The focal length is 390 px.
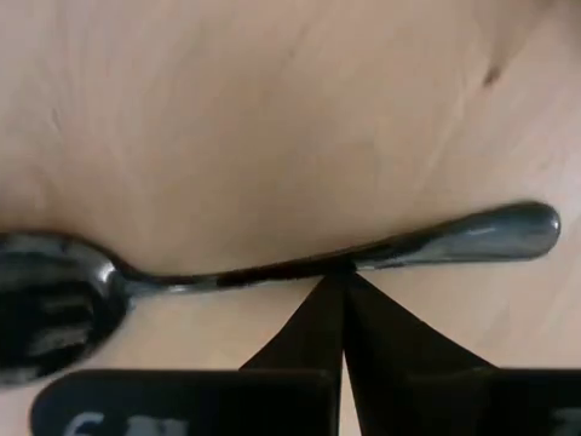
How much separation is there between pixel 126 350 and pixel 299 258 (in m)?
0.05

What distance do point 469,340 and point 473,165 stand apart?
52mm

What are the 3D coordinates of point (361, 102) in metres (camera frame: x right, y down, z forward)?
(0.017, -0.027, 0.091)

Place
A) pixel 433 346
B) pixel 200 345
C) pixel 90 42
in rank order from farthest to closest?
1. pixel 200 345
2. pixel 90 42
3. pixel 433 346

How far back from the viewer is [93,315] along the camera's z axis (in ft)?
0.32

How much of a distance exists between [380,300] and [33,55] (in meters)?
0.09

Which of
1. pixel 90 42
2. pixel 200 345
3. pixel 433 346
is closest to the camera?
pixel 433 346

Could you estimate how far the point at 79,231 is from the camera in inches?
3.79

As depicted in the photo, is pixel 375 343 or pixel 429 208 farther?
pixel 429 208

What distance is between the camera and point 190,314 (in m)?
0.10

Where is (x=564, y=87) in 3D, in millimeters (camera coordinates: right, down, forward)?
(67, -32, 94)

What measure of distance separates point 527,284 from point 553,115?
0.05 metres

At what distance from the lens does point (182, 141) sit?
94 millimetres

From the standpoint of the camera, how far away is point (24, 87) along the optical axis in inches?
3.44

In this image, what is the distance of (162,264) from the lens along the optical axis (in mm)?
100

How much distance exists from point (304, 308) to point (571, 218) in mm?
79

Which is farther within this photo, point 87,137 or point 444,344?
point 87,137

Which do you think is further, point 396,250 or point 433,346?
point 396,250

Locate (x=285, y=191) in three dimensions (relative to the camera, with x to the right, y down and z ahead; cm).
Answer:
(-0.1, -0.6, 9.9)

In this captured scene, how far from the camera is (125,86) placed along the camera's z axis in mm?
89

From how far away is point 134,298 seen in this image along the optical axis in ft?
0.33

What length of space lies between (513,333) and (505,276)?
0.066 feet

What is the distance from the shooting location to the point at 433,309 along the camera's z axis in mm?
108
